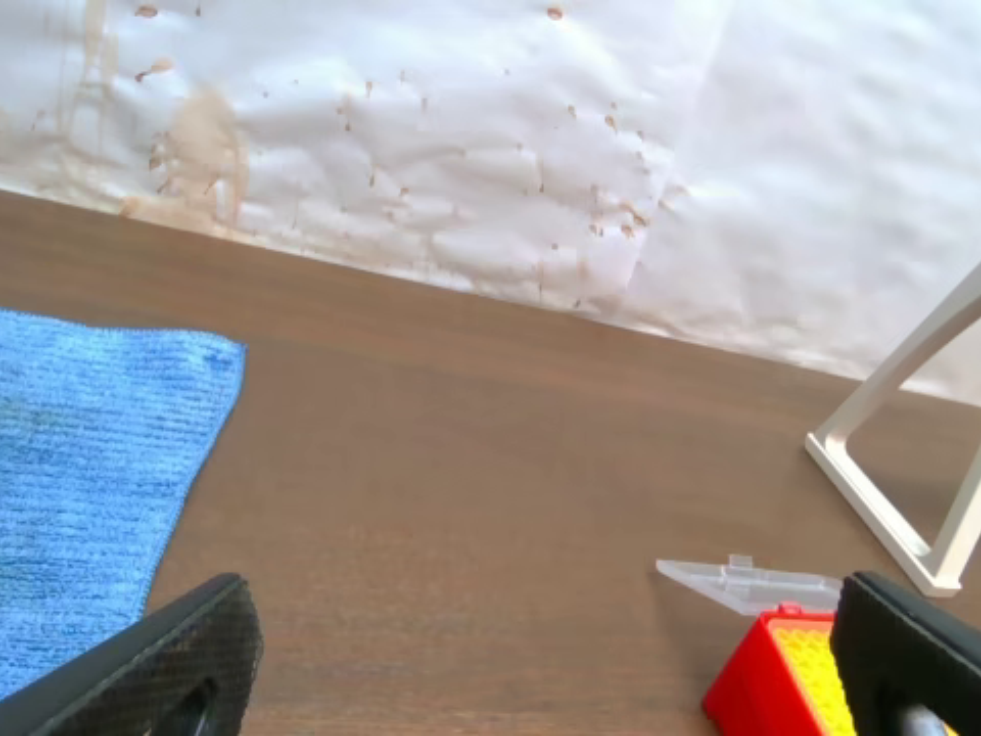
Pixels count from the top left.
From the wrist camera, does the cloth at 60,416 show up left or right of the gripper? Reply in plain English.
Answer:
Left, judging by the image.
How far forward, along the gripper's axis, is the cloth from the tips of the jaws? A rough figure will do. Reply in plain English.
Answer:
I'd say 20 centimetres.
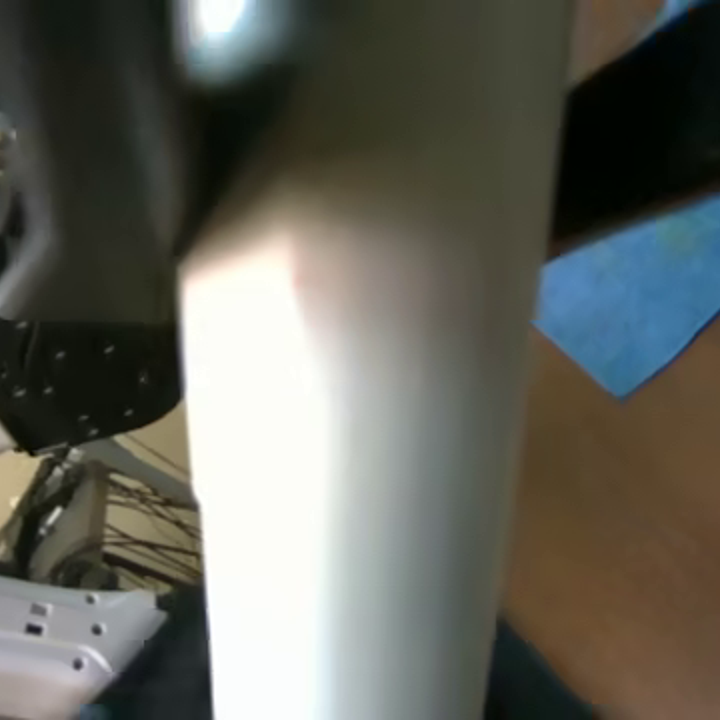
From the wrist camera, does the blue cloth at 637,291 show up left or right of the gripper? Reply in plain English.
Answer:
Right, judging by the image.
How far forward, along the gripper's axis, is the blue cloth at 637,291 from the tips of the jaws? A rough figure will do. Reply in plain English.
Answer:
I'd say 36 centimetres.
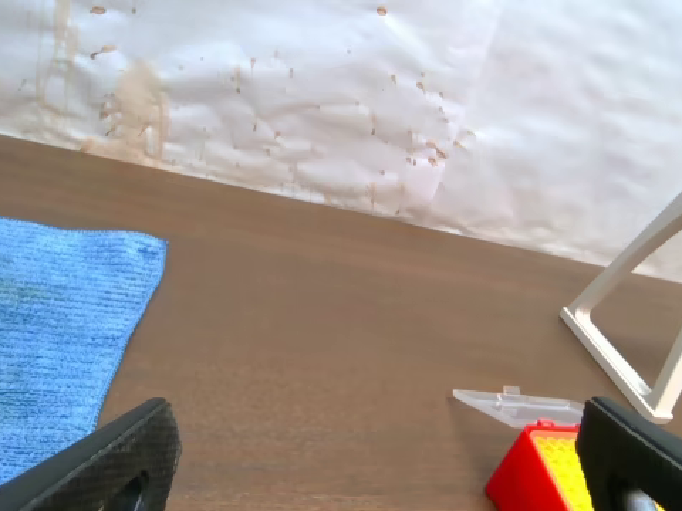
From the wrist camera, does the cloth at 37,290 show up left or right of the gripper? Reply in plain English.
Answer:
Left, judging by the image.
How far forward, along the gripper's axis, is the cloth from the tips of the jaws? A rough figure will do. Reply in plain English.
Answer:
I'd say 20 centimetres.
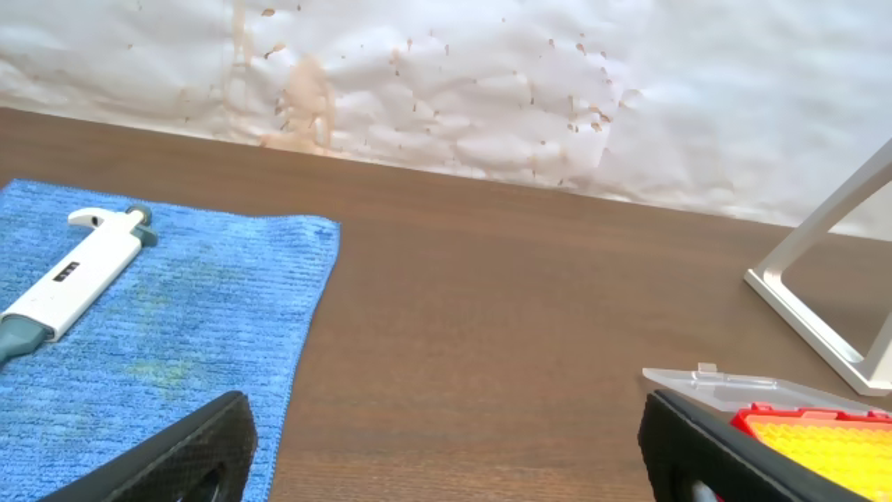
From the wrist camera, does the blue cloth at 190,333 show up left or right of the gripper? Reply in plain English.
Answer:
Left, judging by the image.
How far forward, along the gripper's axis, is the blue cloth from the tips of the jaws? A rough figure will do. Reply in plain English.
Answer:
I'd say 17 centimetres.
